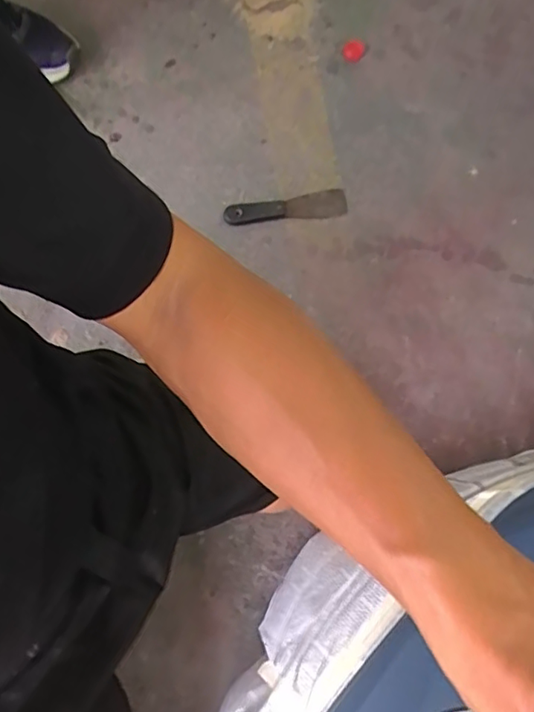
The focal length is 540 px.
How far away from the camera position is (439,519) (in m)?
0.229

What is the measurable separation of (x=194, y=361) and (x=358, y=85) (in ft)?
2.975

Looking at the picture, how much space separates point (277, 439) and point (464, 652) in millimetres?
111

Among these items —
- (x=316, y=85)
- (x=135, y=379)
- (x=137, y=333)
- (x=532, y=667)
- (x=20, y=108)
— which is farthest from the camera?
(x=316, y=85)

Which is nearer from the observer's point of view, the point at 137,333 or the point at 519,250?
the point at 137,333

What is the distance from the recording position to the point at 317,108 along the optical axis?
3.150 feet

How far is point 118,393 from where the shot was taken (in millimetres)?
540

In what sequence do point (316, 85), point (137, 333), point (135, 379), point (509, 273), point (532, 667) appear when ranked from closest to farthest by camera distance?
point (532, 667) < point (137, 333) < point (135, 379) < point (509, 273) < point (316, 85)

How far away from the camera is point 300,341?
259 mm

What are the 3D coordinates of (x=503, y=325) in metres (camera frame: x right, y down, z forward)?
(0.373, -0.048, 0.856)

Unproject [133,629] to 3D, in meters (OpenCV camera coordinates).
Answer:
(-0.143, 0.294, 0.581)

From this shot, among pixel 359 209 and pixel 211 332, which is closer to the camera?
pixel 211 332

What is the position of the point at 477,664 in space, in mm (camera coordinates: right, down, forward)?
(78, 114, 200)

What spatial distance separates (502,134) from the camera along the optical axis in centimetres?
97.5

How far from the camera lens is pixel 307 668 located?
1.838 feet

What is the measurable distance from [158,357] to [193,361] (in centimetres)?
2.4

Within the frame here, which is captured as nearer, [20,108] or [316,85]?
[20,108]

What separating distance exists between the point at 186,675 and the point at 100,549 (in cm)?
33.6

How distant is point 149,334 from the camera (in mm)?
281

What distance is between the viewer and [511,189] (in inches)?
36.06

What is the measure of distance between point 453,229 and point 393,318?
0.200 m

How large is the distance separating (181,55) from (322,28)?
11.45 inches

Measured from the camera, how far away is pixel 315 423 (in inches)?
9.53
